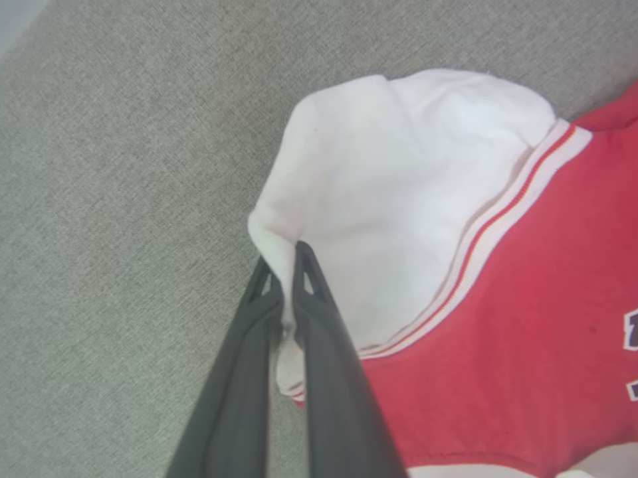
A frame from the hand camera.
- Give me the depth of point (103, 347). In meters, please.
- It's 0.159 m away.
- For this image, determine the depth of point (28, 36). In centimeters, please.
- Close to 14.6 cm.
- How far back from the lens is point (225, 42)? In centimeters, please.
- It's roughly 14.2 cm from the lens.
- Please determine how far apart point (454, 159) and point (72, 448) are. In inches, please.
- approx 9.5 in
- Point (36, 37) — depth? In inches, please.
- The depth is 5.7 in.
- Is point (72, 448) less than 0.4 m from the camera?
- yes
